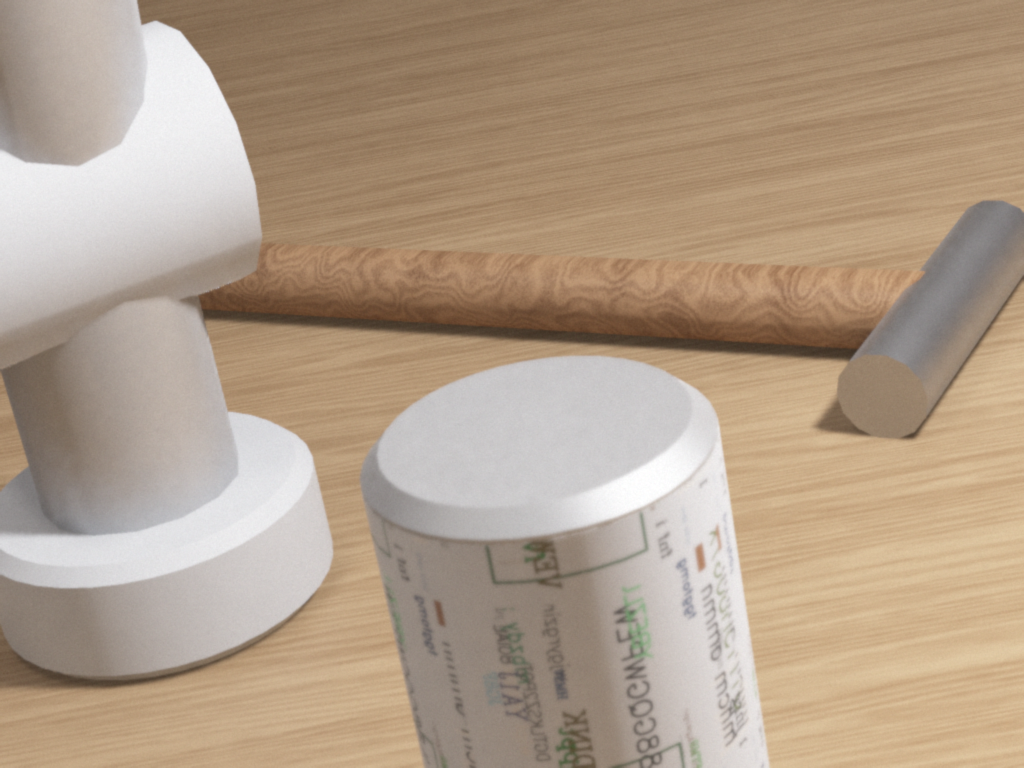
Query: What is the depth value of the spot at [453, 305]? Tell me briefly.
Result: The camera sees the spot at [453, 305] at a depth of 75 centimetres.
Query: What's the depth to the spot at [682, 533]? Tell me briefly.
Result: The spot at [682, 533] sits 39 centimetres from the camera.
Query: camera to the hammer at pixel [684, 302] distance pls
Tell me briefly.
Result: Looking through the camera, the hammer at pixel [684, 302] is about 70 centimetres away.
